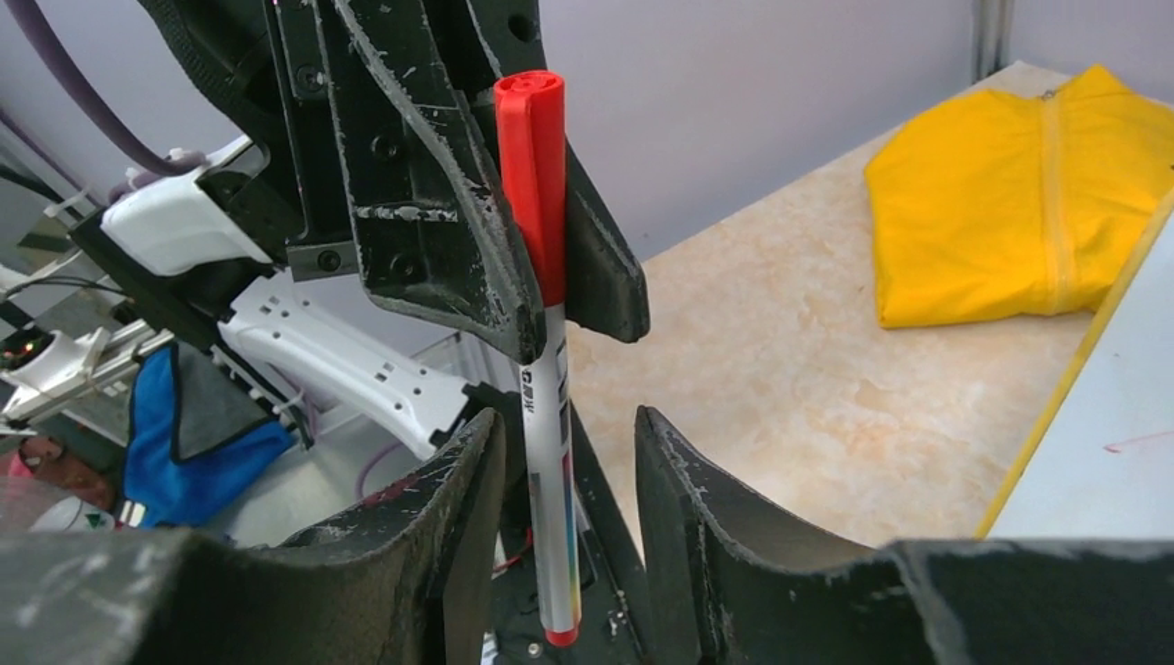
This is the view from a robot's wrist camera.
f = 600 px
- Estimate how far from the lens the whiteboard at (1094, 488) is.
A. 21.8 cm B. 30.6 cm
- B.
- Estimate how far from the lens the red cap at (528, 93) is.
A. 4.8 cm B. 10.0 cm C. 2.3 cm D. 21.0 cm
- B.
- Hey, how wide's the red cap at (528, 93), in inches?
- 0.4 in
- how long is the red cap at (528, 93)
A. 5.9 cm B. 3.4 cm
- B.
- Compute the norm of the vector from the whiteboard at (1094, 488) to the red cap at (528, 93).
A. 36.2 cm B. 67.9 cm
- A.
